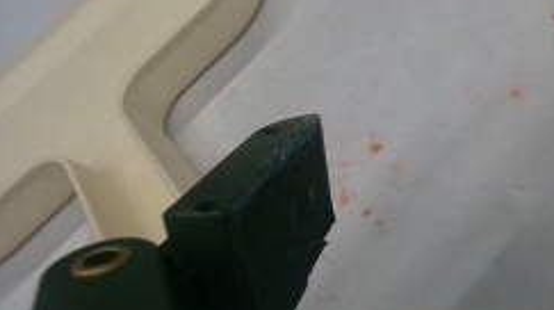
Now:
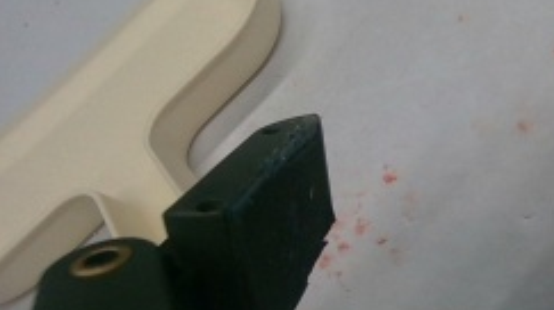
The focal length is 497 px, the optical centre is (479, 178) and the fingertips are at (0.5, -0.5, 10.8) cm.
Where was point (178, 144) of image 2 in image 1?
[155, 112]
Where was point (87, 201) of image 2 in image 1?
[57, 169]
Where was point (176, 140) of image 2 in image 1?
[152, 107]
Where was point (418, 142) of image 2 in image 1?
[406, 110]
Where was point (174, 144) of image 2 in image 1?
[150, 112]
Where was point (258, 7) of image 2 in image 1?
out of view
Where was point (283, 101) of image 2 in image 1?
[266, 66]
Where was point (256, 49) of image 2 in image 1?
[237, 12]
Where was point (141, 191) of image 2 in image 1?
[115, 159]
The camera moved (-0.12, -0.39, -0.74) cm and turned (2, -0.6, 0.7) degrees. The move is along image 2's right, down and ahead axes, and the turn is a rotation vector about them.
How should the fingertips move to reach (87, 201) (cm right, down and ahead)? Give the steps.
Same point in image 1: (57, 169)
Lens distortion: small
With the camera's turn undone = (57, 169) rotated by (-2, 0.6, -0.7) degrees = (66, 191)
Shift in x = 66 - 87 = -21 px
Pixels from centre = 66 - 479 = -413 px
Depth = (focal length * move right - pixels from centre * move ahead) / shift = (497 * (-0.12) - (-413) * (-0.74)) / (-21) = (-59.64 - 305.62) / (-21) = -365.26 / (-21) = 17.4 cm
Right of the camera: about -13.9 cm
Down from the camera: about 0.8 cm
From the fingertips = (right, down, depth) - fingertips = (-13.9, 0.8, 17.4) - (0.5, -0.5, 10.8) = (-14.4, 1.3, 6.6) cm
If I closed now, would that point be between the fingertips? no
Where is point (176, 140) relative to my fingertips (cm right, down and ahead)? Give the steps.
Same point in image 1: (152, 107)
Lens distortion: small
With the camera's turn undone = (152, 107) rotated by (-2, 0.6, -0.7) degrees = (160, 129)
Shift in x = 160 - 176 = -16 px
Pixels from centre = 160 - 479 = -319 px
Depth = (focal length * move right - pixels from centre * move ahead) / shift = (497 * (-0.12) - (-319) * (-0.74)) / (-16) = (-59.64 - 236.06) / (-16) = -295.7 / (-16) = 18.5 cm
Right of the camera = (x - centre x) * depth / focal length = (176 - 479) * 18.5 / 497 = -11.3 cm
Down from the camera = (y - centre y) * depth / focal length = (140 - 178) * 18.5 / 497 = -1.4 cm
From the fingertips = (right, down, depth) - fingertips = (-11.3, -1.4, 18.5) - (0.5, -0.5, 10.8) = (-11.8, -0.9, 7.7) cm
If I closed now, would that point be between the fingertips? no
